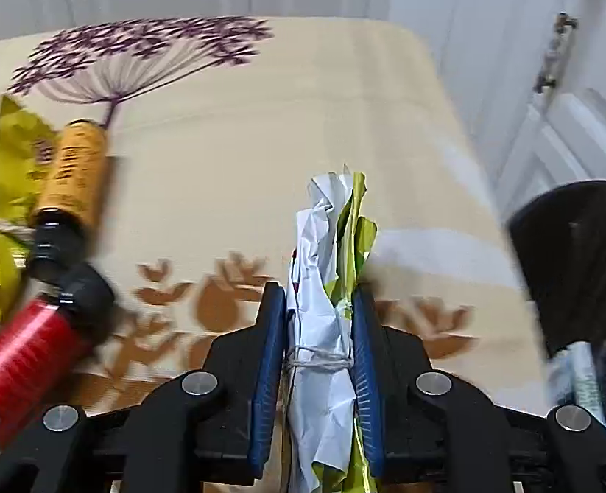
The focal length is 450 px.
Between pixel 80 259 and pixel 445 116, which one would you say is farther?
pixel 445 116

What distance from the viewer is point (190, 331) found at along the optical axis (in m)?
0.15

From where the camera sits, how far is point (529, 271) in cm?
33.3

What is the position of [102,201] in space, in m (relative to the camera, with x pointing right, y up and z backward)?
(-0.086, 0.017, -0.180)

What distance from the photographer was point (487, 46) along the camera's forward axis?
2.148ft

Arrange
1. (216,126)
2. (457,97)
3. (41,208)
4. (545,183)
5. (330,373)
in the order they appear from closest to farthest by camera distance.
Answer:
(330,373), (41,208), (216,126), (545,183), (457,97)

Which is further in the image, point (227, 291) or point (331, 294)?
point (227, 291)

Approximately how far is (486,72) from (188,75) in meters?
0.61

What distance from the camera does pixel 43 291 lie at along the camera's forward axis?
0.15m

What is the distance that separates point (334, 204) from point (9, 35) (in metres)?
1.17

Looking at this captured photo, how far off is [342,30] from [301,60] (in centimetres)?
4.7

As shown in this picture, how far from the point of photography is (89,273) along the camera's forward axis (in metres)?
0.14

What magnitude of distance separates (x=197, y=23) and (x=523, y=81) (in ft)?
1.70

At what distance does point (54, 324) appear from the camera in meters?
0.12

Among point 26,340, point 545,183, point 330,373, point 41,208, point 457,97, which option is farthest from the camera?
point 457,97

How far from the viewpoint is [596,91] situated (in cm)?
44.4

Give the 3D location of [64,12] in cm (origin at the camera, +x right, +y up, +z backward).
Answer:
(-58.6, 54.0, -87.7)

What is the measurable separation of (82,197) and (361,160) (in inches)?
4.63

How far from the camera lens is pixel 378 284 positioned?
15.7 centimetres

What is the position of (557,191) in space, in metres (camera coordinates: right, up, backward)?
(0.185, 0.036, -0.294)

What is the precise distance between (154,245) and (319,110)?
10.4 centimetres

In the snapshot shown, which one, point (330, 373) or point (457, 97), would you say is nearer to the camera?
point (330, 373)

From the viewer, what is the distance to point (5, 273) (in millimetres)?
145
